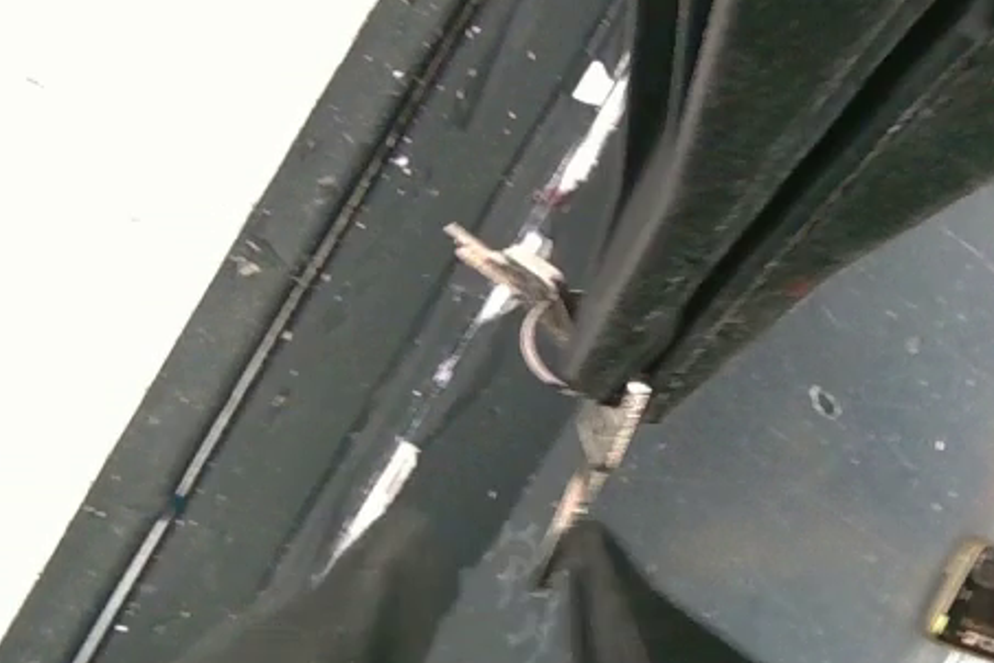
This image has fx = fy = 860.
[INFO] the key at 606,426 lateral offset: Right 1.8 centimeters
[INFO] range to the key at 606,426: 13.0 centimeters
